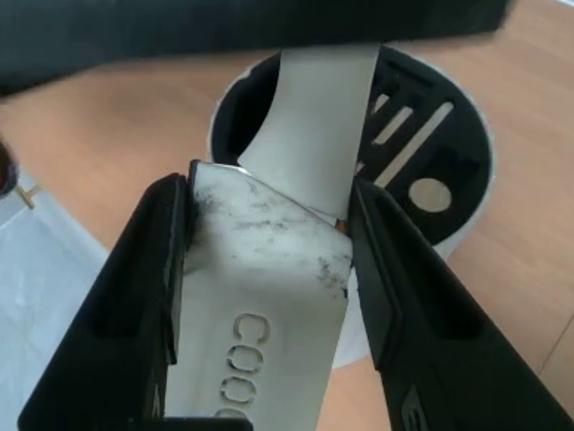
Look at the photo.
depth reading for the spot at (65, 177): 457 millimetres.
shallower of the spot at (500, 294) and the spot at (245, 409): The spot at (245, 409).
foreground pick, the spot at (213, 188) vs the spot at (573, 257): The spot at (213, 188).
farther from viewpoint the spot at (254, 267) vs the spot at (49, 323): The spot at (49, 323).
